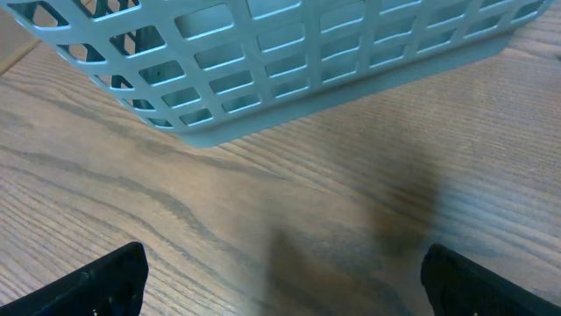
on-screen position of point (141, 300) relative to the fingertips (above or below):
Below
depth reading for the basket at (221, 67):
162 millimetres
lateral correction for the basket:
Left
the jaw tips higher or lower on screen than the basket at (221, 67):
Lower
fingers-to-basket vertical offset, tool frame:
48 millimetres up
